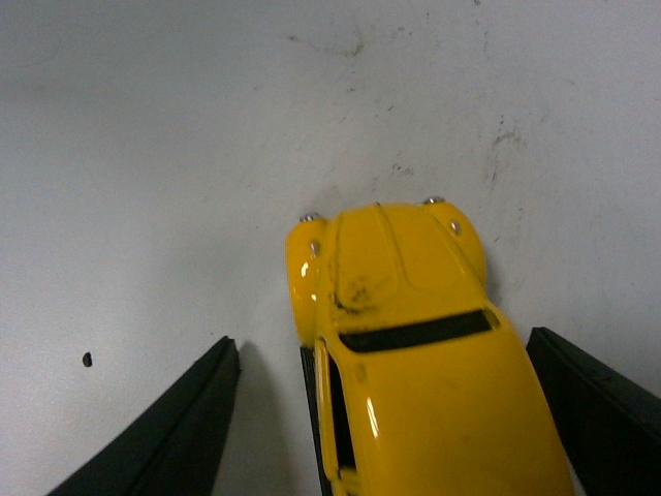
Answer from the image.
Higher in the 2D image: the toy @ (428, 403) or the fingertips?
The fingertips
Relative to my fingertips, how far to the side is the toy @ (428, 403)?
Right by 0.9 centimetres
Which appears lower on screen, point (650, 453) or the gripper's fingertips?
Point (650, 453)
